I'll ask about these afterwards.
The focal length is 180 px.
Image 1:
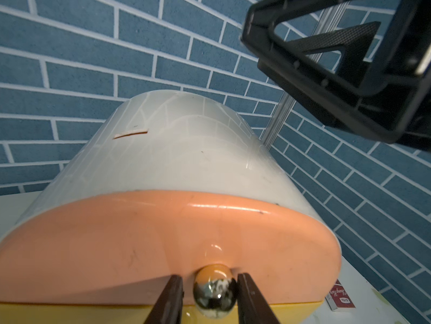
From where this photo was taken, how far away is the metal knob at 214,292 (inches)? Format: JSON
{"value_in": 3.2}
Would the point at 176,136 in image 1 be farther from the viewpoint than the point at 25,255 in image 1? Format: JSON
{"value": true}
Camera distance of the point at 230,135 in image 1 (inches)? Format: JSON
{"value_in": 5.7}
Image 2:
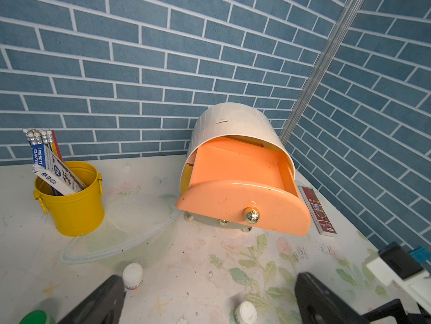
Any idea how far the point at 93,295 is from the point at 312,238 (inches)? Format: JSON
{"value_in": 23.4}
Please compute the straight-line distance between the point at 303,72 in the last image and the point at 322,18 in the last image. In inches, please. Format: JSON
{"value_in": 6.2}
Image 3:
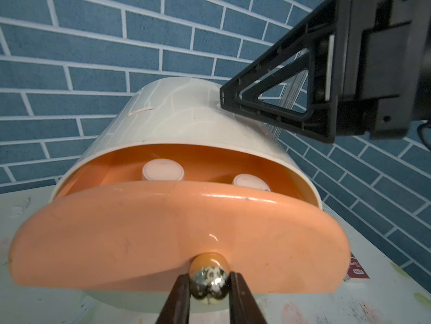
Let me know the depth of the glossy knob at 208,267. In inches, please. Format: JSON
{"value_in": 3.1}
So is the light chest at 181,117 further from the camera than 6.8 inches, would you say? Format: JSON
{"value": false}
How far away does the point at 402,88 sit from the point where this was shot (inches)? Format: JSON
{"value_in": 3.3}
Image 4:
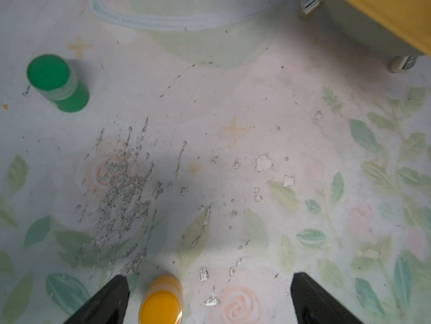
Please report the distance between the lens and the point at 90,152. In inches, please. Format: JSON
{"value_in": 6.7}
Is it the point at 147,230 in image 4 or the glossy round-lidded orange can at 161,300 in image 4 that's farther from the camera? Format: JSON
{"value": "point at 147,230 in image 4"}
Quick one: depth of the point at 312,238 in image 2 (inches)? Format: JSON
{"value_in": 21.0}
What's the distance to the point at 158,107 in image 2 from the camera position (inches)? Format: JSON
{"value_in": 21.7}
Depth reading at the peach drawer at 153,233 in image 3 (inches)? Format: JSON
{"value_in": 3.0}
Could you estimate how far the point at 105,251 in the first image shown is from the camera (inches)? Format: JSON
{"value_in": 3.1}
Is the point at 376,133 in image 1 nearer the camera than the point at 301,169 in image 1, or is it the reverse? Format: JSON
{"value": "point at 376,133 in image 1"}
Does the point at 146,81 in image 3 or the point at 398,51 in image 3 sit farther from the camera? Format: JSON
{"value": "point at 146,81 in image 3"}
